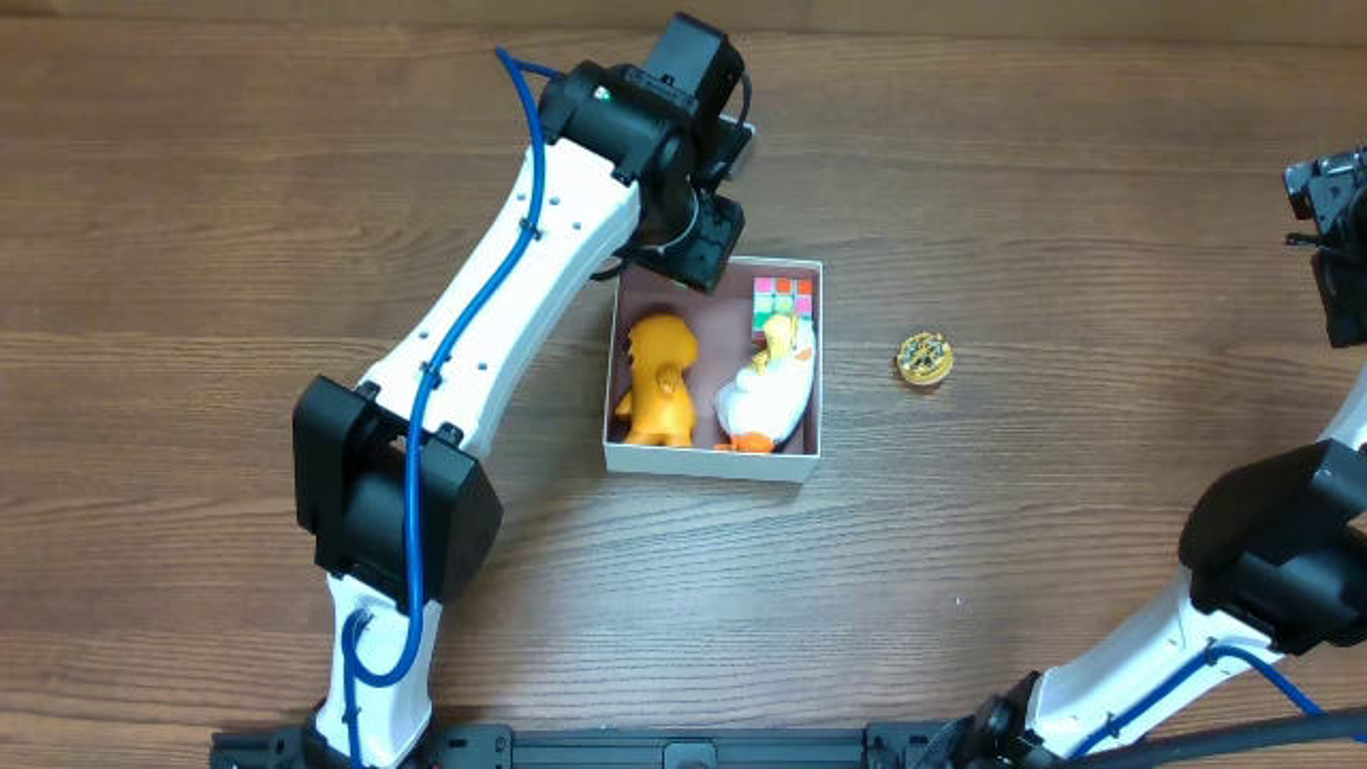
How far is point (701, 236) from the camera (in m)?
0.708
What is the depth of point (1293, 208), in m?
0.755
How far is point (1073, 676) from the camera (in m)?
0.671
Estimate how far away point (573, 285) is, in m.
0.534
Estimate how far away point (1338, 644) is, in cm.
52.3
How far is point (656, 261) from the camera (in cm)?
71.1
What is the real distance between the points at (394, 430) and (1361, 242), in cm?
62.9
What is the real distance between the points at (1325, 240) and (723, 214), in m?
0.427
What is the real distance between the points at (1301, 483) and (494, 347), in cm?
39.7
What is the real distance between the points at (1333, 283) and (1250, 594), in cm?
28.6
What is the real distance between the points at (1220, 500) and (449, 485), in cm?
42.0
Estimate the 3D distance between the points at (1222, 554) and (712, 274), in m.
0.364
